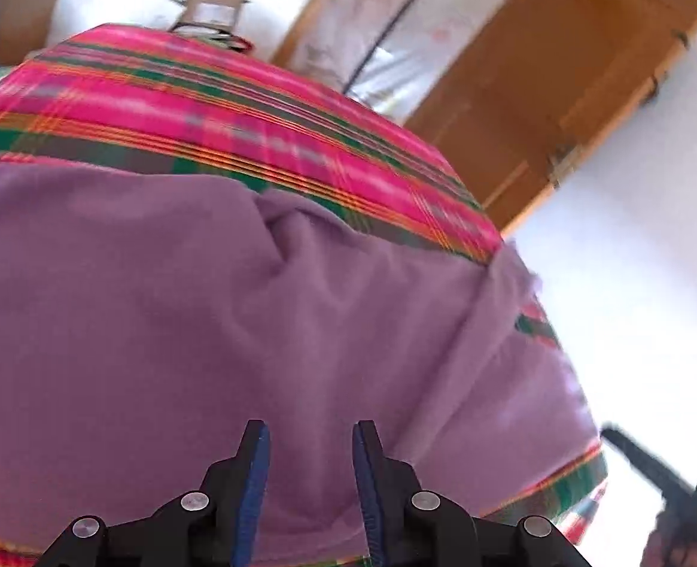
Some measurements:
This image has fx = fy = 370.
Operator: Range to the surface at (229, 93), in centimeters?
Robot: Its depth is about 42.9 centimeters.
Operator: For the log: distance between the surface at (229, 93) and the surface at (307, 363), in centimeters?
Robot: They're about 40.0 centimeters apart.
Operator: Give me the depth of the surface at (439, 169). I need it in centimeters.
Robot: I'd say 73.7 centimeters.
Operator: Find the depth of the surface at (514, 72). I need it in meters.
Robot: It's about 1.123 meters away.
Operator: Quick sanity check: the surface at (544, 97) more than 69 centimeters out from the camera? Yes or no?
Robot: Yes.
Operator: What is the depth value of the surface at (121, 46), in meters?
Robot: The surface at (121, 46) sits about 0.388 meters away.
